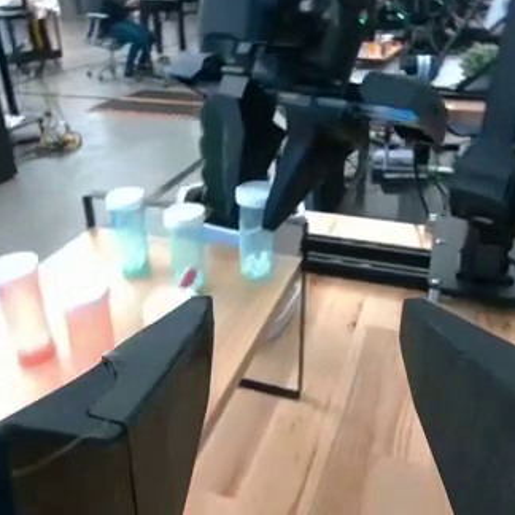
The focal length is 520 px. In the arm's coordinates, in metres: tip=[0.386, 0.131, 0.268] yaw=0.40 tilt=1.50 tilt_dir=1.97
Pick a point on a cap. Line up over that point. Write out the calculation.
Cap: at (124, 199)
Going straight down, the gripper lands: below the picture
Offset right in the picture ~ -0.117 m
Offset up in the picture ~ 0.255 m
Picture right, in the arm's axes = (cos(yaw), sin(yaw)) = (cos(0.40), sin(0.40)) = (0.921, 0.389)
Picture up, in the arm's axes = (-sin(yaw), cos(yaw)) = (-0.389, 0.921)
Move = offset right * picture right + offset up * picture up = -0.117 * (0.921, 0.389) + 0.255 * (-0.389, 0.921) = (-0.207, 0.189) m
Goal = tip + move = (0.386, 0.131) + (-0.207, 0.189) = (0.179, 0.320) m
Distance to move = sqrt((-0.207)**2 + 0.189**2) = 0.280 m
Lined up to begin with (within 0.02 m)? 0.280 >= 0.02, so no
